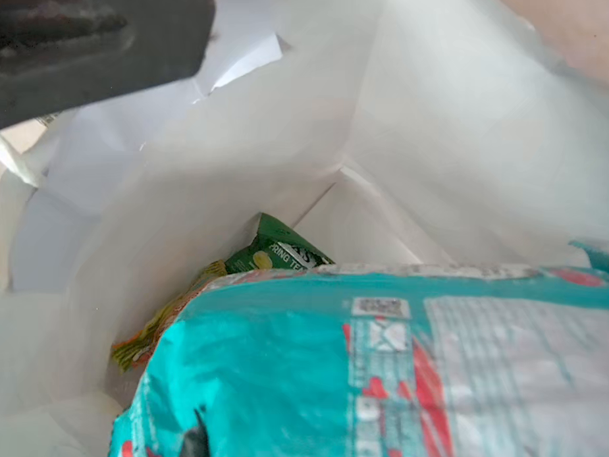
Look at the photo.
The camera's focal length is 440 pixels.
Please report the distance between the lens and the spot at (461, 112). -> 7.0in.
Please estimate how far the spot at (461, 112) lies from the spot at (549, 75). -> 1.7in.
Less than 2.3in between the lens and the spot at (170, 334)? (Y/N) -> N.
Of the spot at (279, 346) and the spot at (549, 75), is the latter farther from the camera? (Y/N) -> Y.
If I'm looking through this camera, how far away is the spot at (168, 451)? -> 3.2in.
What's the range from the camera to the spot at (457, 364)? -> 3.5in.
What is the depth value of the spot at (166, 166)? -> 7.4in.
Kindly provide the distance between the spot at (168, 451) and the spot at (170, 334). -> 0.8in.
